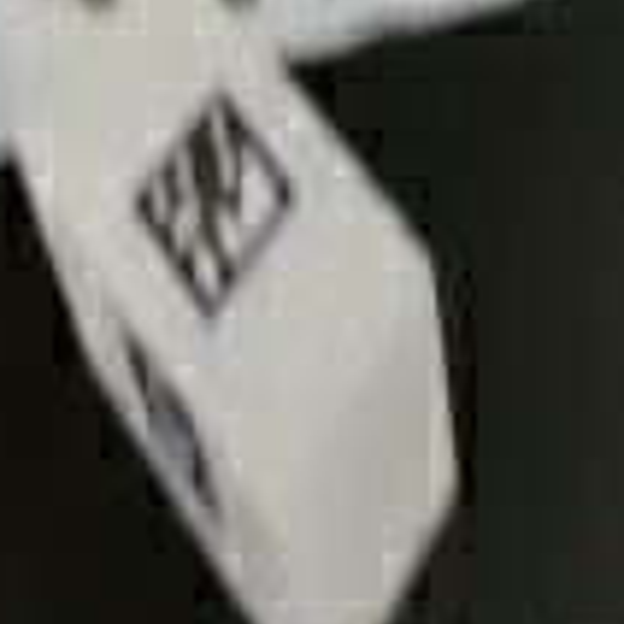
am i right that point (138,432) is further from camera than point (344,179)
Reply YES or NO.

YES.

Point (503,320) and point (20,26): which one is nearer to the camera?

Point (503,320).

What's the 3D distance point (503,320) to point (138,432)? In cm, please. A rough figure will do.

Approx. 7 centimetres.

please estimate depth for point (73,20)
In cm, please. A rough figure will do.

Approx. 18 centimetres.

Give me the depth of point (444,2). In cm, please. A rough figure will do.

Approx. 20 centimetres.

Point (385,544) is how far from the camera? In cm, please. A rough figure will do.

Approx. 15 centimetres.

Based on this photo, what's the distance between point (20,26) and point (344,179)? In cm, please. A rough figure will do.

Approx. 9 centimetres.

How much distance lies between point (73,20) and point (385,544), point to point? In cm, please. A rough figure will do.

Approx. 8 centimetres.

